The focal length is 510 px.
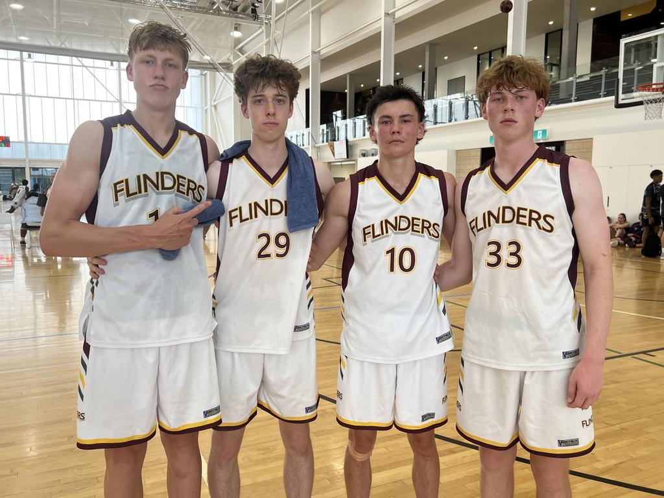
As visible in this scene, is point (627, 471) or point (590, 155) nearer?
point (627, 471)

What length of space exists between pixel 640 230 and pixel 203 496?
513 inches

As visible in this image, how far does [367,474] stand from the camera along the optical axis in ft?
7.57

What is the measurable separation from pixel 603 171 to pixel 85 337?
44.6ft

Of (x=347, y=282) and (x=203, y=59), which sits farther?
(x=203, y=59)

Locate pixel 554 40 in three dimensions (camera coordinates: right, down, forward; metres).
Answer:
(7.54, -7.06, 17.28)

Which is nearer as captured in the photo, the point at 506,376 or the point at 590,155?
the point at 506,376

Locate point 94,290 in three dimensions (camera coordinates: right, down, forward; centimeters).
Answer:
(-92, 16, 198)

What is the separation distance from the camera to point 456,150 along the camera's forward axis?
647 inches

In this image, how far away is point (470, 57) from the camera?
67.3ft

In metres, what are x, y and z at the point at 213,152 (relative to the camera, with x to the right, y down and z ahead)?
(-0.53, -0.43, 2.26)

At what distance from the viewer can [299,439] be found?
7.47 feet

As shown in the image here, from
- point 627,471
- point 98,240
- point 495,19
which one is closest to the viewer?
point 98,240

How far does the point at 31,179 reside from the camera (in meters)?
28.1

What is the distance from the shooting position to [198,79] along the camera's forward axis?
30.1 metres

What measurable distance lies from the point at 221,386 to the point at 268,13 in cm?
2112

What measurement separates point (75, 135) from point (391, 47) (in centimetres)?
1512

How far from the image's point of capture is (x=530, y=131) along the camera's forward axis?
6.56ft

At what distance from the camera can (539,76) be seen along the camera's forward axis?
6.46 feet

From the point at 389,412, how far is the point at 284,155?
47.9 inches

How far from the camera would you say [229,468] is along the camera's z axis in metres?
2.21

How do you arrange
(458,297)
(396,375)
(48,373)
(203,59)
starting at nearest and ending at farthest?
(396,375), (48,373), (458,297), (203,59)

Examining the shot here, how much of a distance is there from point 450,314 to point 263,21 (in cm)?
1554
